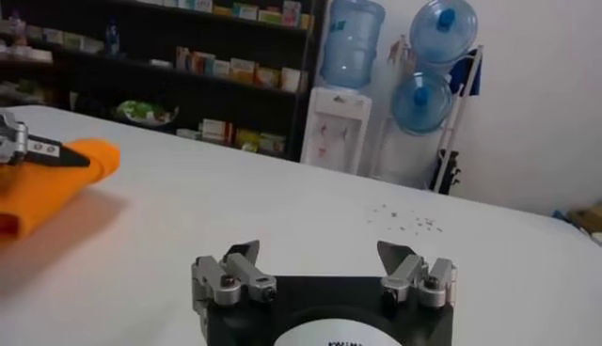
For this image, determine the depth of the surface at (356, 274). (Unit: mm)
331mm, roughly.
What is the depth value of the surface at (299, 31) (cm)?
156.1cm, roughly.
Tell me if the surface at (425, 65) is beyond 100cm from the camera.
Yes.
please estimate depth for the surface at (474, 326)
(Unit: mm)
Roughly 284mm.
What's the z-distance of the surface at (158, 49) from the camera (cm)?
That's 191.3cm.
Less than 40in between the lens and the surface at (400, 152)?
No.
